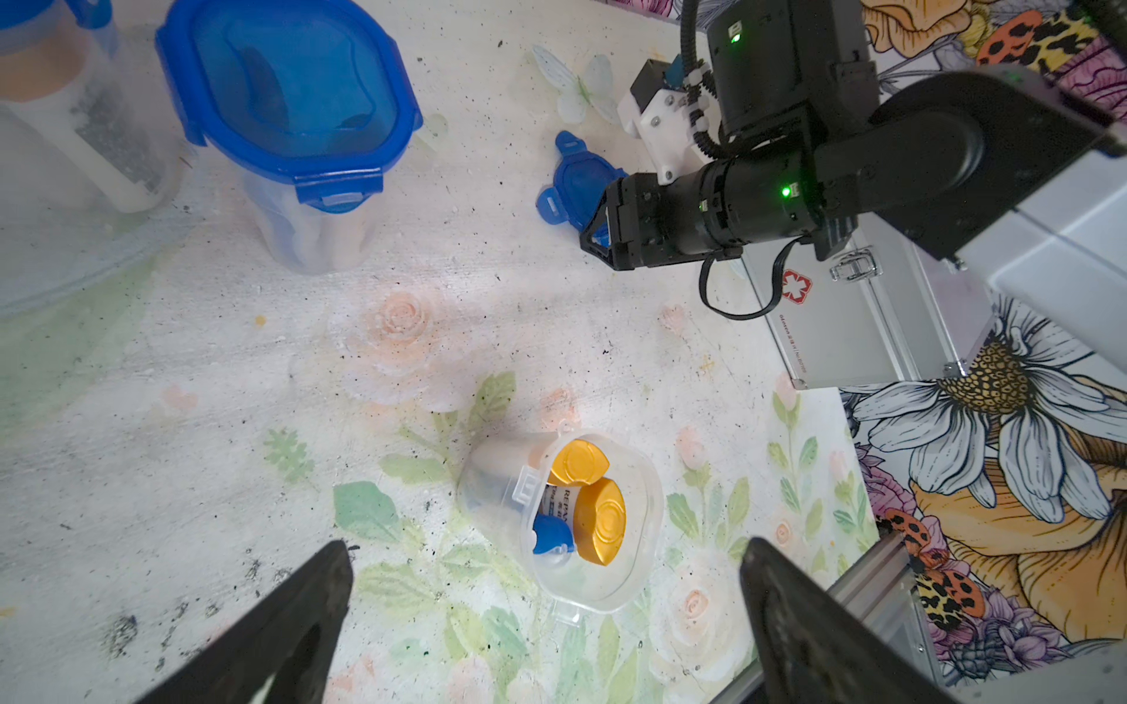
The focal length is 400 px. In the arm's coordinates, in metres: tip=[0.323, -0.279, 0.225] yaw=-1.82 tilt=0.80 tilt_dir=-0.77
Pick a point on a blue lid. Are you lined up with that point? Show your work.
Blue lid: pixel (584, 174)
Spot straight below the gripper: (414, 472)
Gap right in the image ~ 0.145 m
Gap up in the image ~ 0.262 m
Image right, in the arm's axes = (cos(yaw), sin(yaw)) = (cos(-1.82), sin(-1.82)) = (-0.247, -0.969)
Image up, in the arm's axes = (-sin(yaw), cos(yaw)) = (0.969, -0.247)
Move = gap right * image right + gap up * image up = 0.145 * (-0.247, -0.969) + 0.262 * (0.969, -0.247) = (0.218, -0.205) m
New position = tip + move = (0.323, -0.279) + (0.218, -0.205) = (0.541, -0.484) m
Distance to move = sqrt(0.218**2 + (-0.205)**2) = 0.299 m
Lined up (within 0.02 m)? 0.299 >= 0.02, so no
